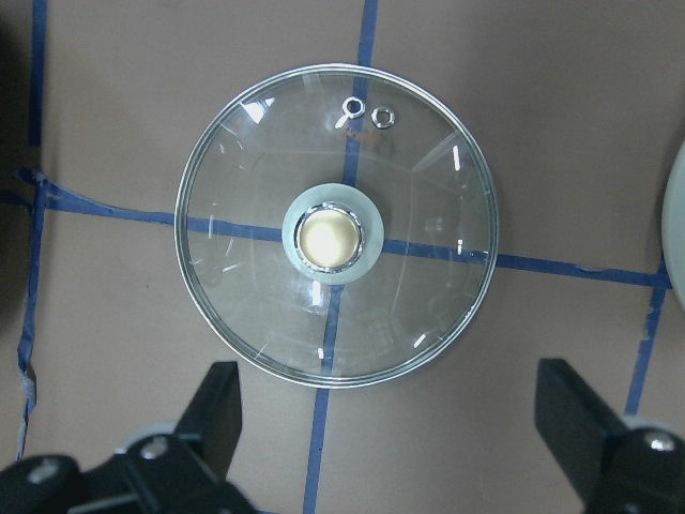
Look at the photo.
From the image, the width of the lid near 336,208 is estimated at 23.8 cm.
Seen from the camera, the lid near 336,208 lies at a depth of 31.3 cm.
